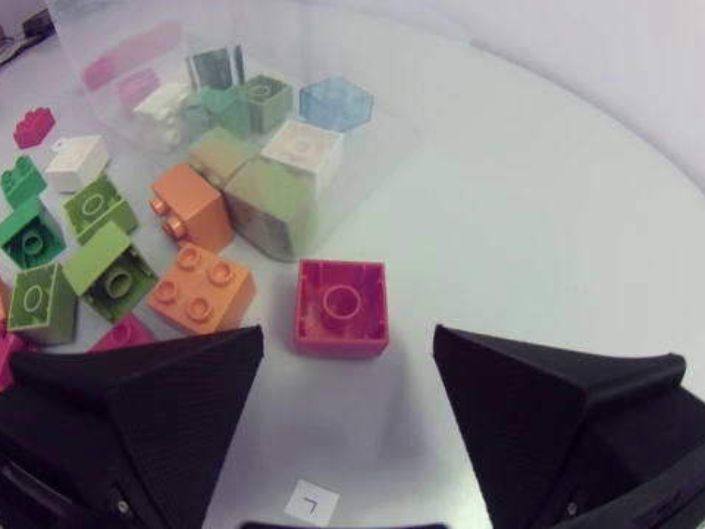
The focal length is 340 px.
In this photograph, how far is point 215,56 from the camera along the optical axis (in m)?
0.063

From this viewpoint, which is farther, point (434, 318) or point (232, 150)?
point (434, 318)

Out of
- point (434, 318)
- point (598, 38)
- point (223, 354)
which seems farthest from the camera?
point (598, 38)

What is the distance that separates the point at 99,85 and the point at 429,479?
25.3 cm

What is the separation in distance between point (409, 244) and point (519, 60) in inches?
13.96

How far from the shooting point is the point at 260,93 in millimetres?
67

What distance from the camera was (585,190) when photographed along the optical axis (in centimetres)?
20.4

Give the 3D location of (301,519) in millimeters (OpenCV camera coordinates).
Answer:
(-18, 91, 93)

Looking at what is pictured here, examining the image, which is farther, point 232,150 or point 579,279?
point 579,279

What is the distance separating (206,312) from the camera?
0.349ft

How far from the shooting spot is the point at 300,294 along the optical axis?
111mm

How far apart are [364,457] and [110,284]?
0.401ft

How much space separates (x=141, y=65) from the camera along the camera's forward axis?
0.086m

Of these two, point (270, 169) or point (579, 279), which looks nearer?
point (270, 169)

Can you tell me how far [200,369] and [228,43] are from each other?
7.4cm

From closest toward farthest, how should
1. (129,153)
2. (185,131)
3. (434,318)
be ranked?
(185,131) → (434,318) → (129,153)

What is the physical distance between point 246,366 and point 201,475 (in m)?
0.038

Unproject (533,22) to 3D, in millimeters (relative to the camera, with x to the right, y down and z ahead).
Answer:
(221, -288, 280)

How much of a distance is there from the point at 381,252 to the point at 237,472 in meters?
0.113

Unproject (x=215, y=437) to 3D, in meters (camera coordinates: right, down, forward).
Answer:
(-0.035, 0.045, 0.073)

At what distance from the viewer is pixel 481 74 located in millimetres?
282

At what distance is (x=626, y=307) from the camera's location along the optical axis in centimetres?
15.3

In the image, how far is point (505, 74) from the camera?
11.59 inches
